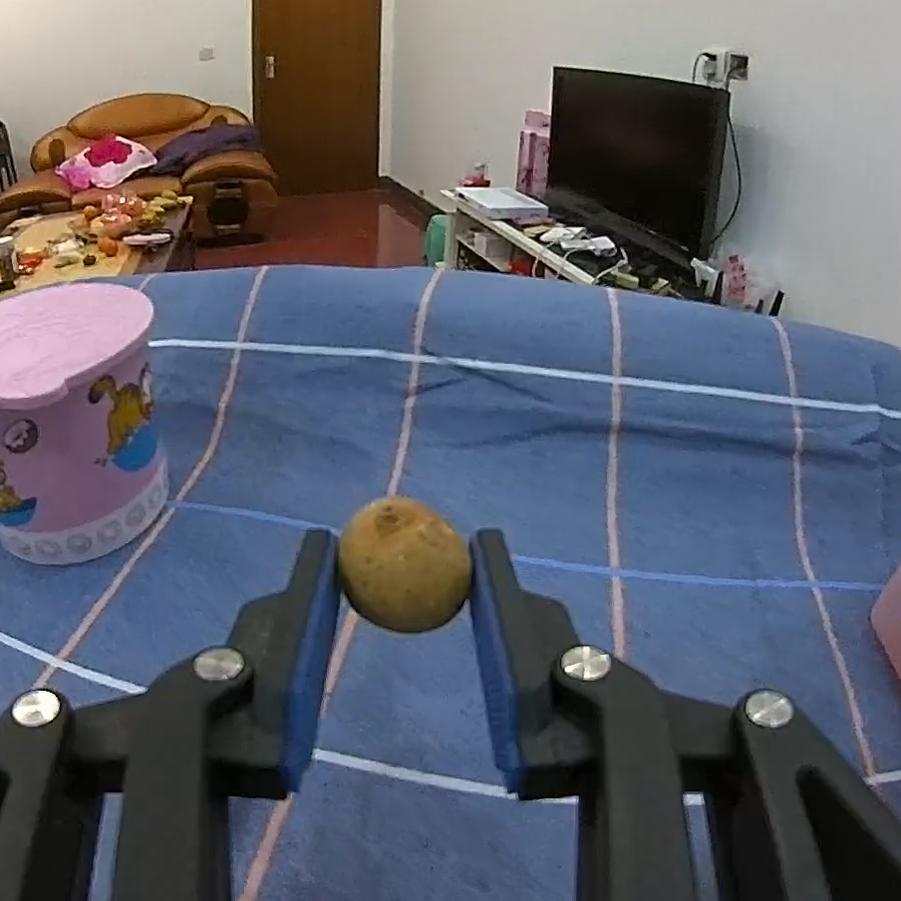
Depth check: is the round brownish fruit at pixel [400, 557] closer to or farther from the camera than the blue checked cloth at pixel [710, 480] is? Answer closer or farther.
closer
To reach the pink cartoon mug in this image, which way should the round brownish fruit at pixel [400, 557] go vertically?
up
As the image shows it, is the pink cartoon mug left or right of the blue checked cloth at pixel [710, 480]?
left
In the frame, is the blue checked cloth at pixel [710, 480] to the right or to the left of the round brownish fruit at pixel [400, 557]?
right
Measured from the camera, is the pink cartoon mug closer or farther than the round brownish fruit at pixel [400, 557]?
farther
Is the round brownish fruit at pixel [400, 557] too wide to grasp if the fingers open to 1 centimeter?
Yes.
